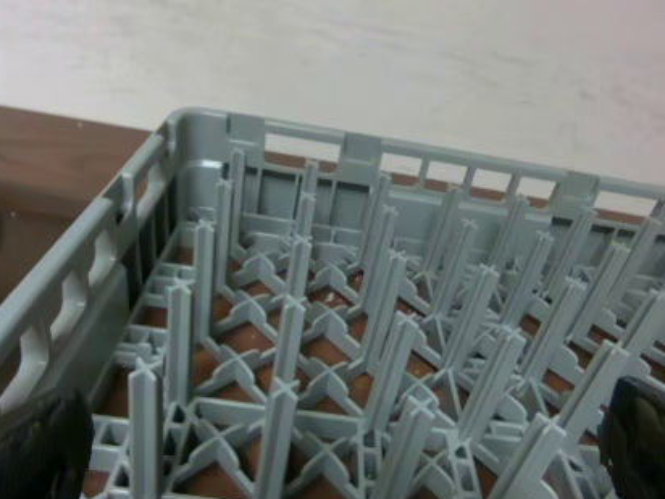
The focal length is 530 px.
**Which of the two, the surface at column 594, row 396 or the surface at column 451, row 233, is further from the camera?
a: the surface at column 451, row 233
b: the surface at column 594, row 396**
a

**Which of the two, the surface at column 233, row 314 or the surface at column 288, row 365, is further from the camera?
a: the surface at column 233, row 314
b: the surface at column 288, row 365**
a

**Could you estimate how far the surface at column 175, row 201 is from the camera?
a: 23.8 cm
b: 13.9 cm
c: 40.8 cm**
c

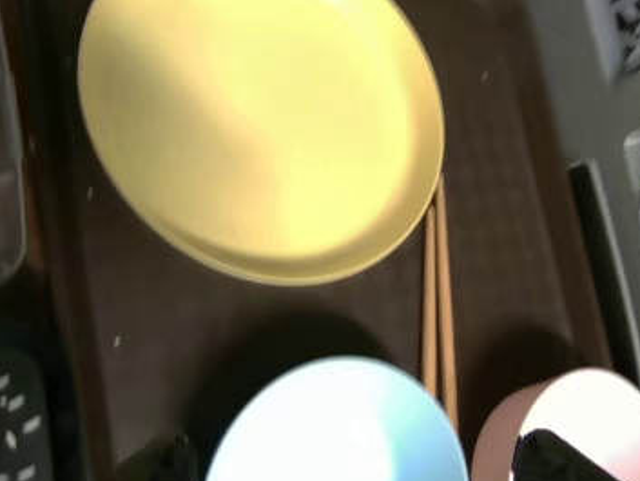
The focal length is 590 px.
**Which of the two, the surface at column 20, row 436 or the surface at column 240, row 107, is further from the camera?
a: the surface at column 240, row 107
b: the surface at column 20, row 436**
a

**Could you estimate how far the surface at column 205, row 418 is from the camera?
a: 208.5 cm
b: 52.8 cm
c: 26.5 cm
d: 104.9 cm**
c

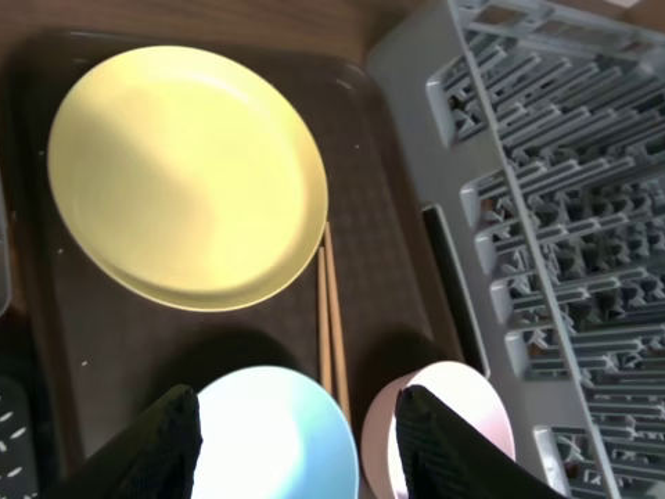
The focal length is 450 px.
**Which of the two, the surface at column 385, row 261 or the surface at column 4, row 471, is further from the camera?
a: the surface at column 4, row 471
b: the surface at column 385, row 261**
b

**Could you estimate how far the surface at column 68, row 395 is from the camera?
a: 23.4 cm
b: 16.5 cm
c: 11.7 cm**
a

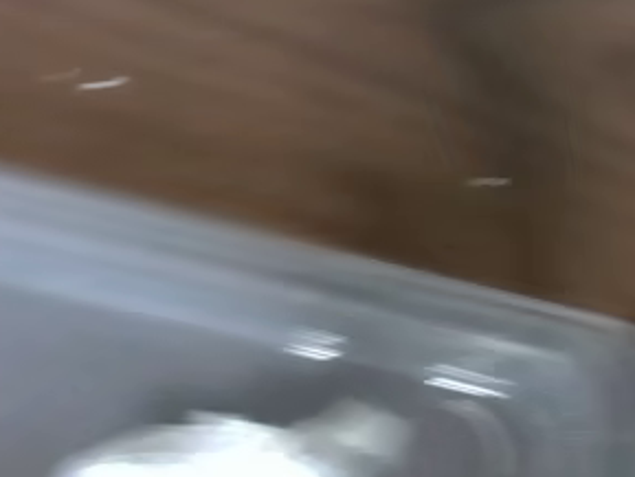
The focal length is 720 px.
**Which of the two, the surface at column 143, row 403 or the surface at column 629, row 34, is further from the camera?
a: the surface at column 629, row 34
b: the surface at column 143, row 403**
a

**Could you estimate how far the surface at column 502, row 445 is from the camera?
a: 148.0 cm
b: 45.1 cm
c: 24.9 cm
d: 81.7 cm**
c

